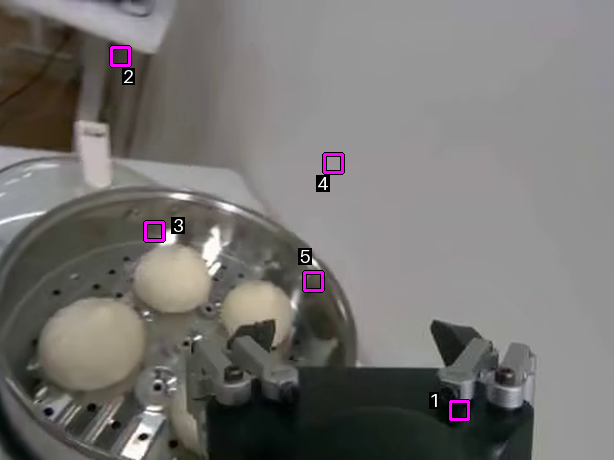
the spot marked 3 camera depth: 46.7 cm.
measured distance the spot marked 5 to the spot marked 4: 31.5 cm.
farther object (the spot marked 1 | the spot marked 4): The spot marked 4.
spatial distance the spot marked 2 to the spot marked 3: 137.6 cm.
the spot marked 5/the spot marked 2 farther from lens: The spot marked 2.
